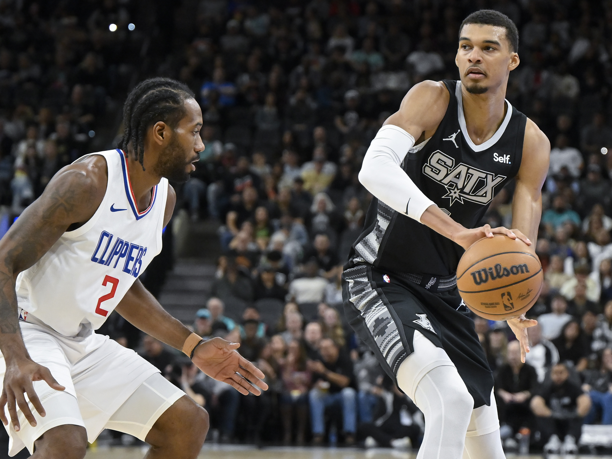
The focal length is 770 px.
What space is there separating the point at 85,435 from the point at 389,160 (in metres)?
1.70

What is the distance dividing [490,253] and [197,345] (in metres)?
1.46

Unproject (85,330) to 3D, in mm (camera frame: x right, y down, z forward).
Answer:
(-981, 450, 3433)

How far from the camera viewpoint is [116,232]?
3333 millimetres

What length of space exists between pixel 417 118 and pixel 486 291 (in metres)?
0.88

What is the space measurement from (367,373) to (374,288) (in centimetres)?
563

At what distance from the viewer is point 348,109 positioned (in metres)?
14.0

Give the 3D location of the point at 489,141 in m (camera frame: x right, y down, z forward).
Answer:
(0.89, -0.42, 3.73)

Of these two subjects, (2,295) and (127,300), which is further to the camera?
(127,300)

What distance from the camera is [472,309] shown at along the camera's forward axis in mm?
3295

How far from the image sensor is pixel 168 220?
12.7ft

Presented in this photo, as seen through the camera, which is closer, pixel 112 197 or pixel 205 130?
pixel 112 197

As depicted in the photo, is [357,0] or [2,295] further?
[357,0]

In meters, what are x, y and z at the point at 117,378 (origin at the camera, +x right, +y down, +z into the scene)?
(-0.84, 0.66, 3.43)

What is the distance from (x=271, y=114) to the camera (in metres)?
14.2

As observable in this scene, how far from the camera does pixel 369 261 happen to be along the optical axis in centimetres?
378

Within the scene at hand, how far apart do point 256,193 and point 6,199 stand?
395 cm

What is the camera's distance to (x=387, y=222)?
3743 millimetres

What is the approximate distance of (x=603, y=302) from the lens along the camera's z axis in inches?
394

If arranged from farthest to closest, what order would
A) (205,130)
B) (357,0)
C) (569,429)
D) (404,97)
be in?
(357,0) > (205,130) > (569,429) > (404,97)

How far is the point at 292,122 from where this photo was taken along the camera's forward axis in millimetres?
14056

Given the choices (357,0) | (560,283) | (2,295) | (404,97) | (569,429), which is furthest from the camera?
(357,0)

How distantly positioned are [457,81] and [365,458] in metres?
5.03
